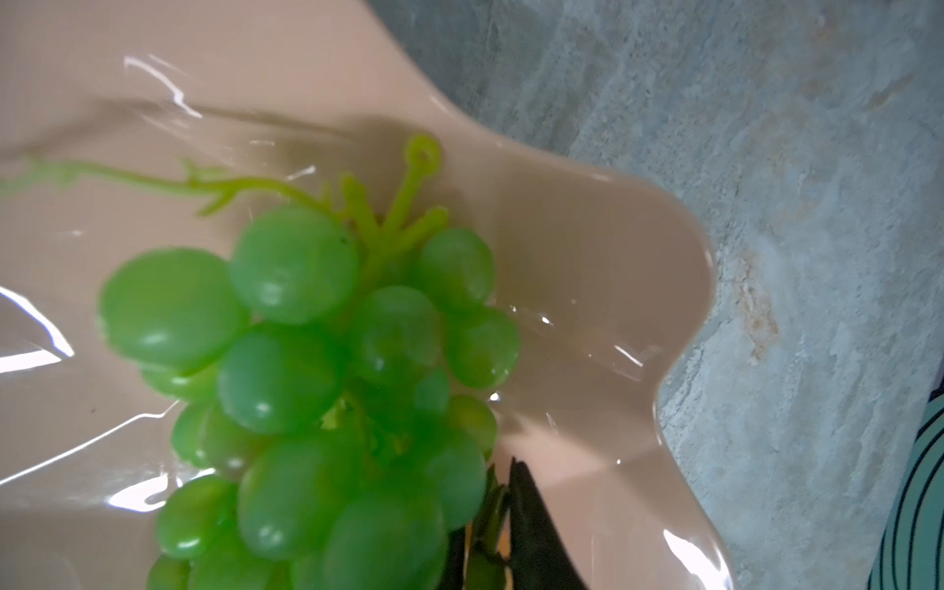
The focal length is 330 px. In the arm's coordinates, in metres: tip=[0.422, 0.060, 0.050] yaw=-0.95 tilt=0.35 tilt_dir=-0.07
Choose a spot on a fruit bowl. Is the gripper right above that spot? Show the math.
Fruit bowl: pixel (126, 113)
Going straight down, the gripper lands at: (482, 480)
Offset right in the image ≈ -0.070 m
Offset up in the image ≈ 0.086 m
Image right, in the arm's axes = (cos(yaw), sin(yaw)) = (cos(-0.95), sin(-0.95)) = (0.582, -0.813)
Image up, in the arm's axes = (-sin(yaw), cos(yaw)) = (0.813, 0.582)
Move = offset right × image right + offset up × image up = -0.070 × (0.582, -0.813) + 0.086 × (0.813, 0.582) = (0.029, 0.107) m
Goal = tip + move = (0.422, 0.060) + (0.029, 0.107) = (0.451, 0.167) m
Distance to move = √(0.029² + 0.107²) = 0.111 m
Lined up (within 0.02 m)? 0.111 ≥ 0.02, so no
